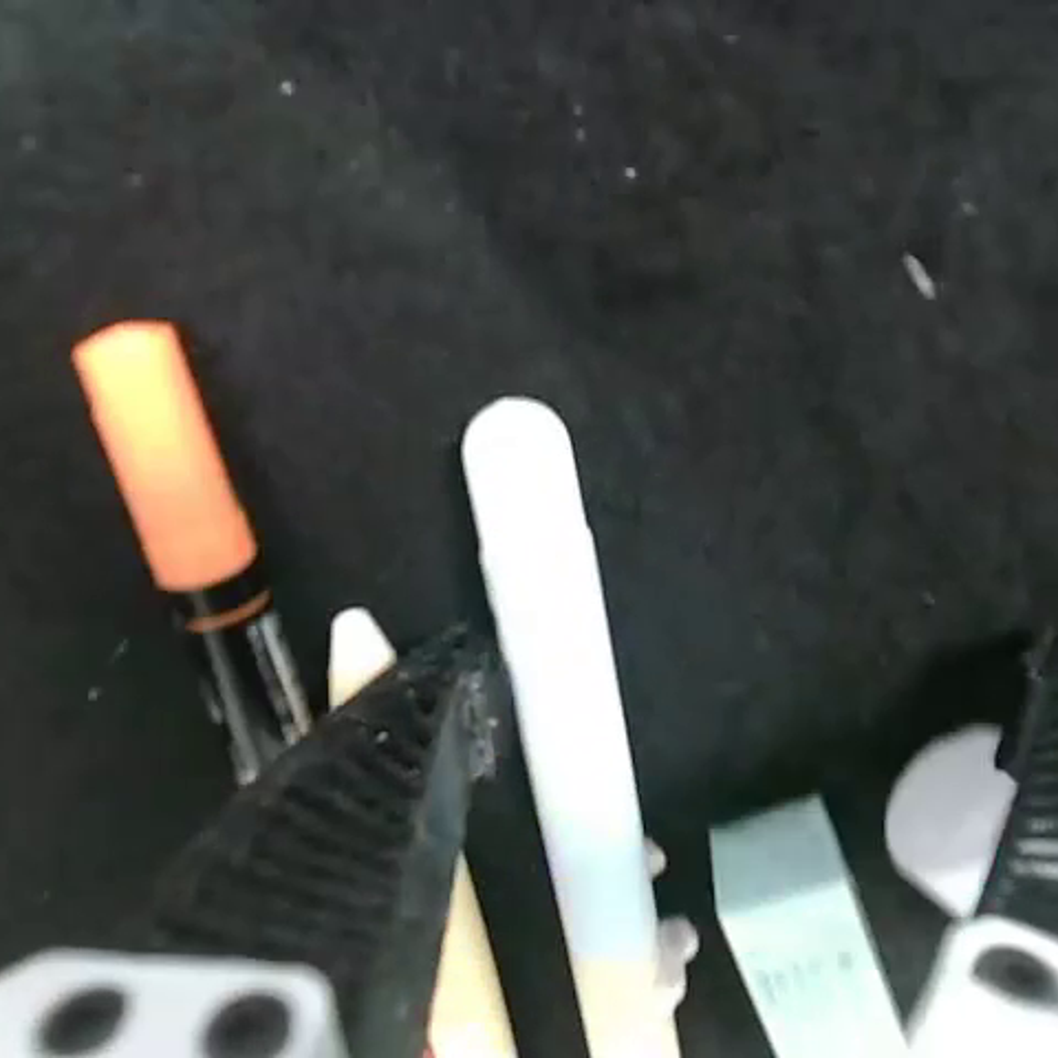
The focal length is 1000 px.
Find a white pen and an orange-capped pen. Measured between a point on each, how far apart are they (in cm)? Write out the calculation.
White pen: at (554, 730), depth ≈ 11.4 cm
Orange-capped pen: at (170, 452), depth ≈ 10.4 cm
Difference across the image ≈ 5.0 cm
Depth difference = 11.4 - 10.4 = 1.0 cm
Straight-line distance = sqrt(difference across the image^2 + depth difference^2) = sqrt(5.0^2 + 1.0^2) = 5.1 cm
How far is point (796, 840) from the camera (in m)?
0.126
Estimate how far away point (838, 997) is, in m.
0.127
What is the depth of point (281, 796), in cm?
9.6
